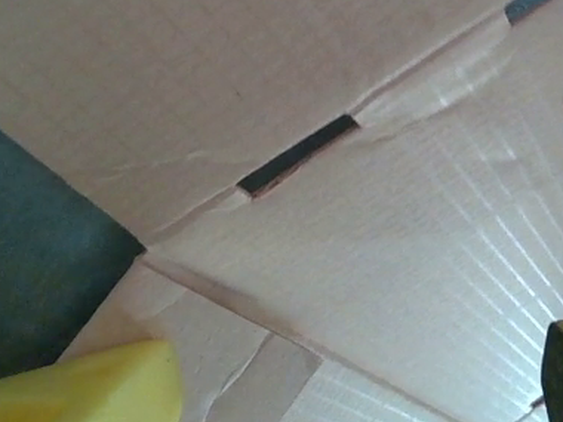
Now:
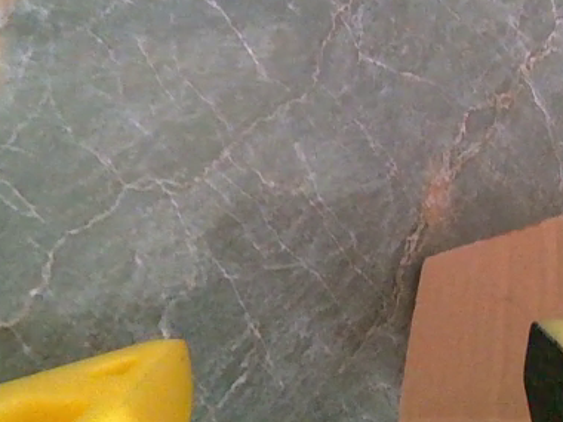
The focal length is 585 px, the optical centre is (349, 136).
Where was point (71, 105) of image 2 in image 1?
out of view
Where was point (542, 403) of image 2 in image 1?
on the gripper
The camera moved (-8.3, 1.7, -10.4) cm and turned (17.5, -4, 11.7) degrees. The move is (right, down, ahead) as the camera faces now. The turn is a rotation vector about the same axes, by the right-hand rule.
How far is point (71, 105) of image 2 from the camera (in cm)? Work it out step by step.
Match in image 1: out of view, so can't triangulate
Estimated depth ~ 10.9 cm
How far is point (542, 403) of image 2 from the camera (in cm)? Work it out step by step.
Match in image 1: it moves with the camera, so can't triangulate
Estimated depth ~ 8.3 cm
